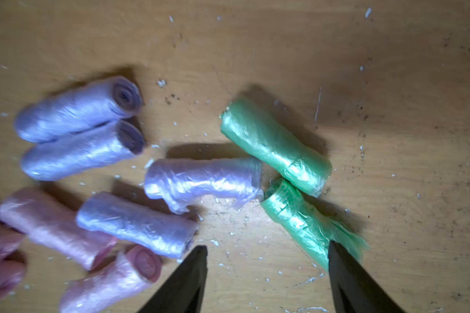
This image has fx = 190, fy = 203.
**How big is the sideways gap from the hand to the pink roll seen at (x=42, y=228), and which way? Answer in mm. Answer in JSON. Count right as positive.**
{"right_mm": -220}

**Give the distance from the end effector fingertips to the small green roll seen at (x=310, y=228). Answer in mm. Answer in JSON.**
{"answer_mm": 89}

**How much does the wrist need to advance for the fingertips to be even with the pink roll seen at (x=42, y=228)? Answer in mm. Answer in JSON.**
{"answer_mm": 68}

